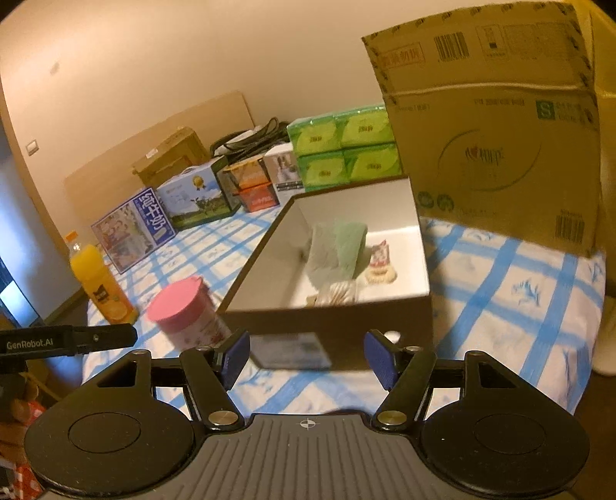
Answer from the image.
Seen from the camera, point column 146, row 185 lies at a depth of 1430 mm.
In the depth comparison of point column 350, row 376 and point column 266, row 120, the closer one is point column 350, row 376.
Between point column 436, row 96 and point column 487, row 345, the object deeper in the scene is point column 436, row 96.
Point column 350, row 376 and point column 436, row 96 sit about 453 mm from each other.
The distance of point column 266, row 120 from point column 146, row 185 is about 892 mm.
